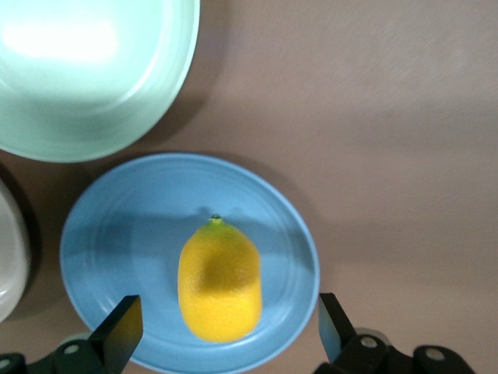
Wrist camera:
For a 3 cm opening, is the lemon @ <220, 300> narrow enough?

nope

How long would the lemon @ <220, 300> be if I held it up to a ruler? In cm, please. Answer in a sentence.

I'd guess 8.1 cm.

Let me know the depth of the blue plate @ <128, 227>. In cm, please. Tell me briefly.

Depth: 22.8 cm.

